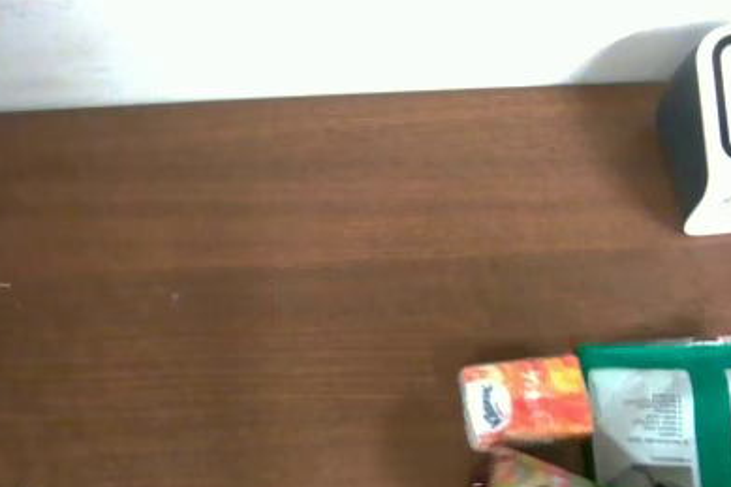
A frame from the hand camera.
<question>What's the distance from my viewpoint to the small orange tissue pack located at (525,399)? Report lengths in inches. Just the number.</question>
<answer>13.8</answer>
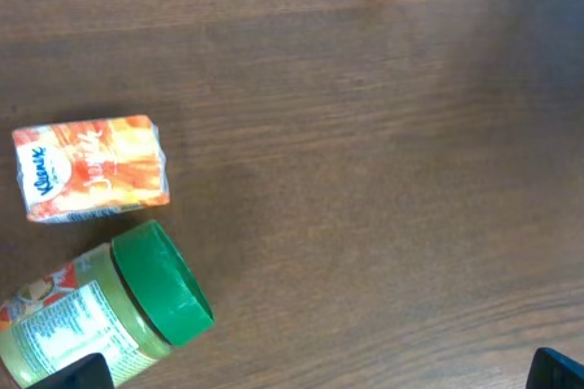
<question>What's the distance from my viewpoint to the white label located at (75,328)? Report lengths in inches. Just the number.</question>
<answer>7.3</answer>
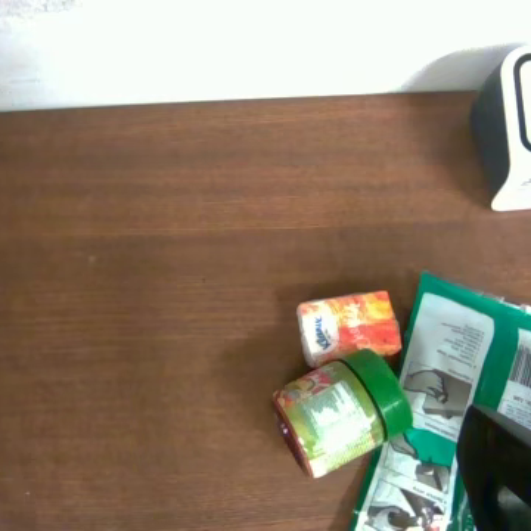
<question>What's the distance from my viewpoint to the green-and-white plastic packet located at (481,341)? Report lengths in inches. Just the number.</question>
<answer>15.9</answer>
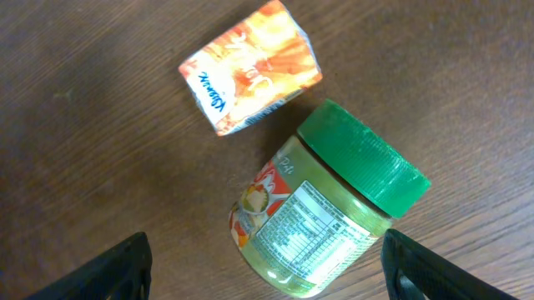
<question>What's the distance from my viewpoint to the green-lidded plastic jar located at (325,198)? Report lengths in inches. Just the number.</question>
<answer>4.5</answer>
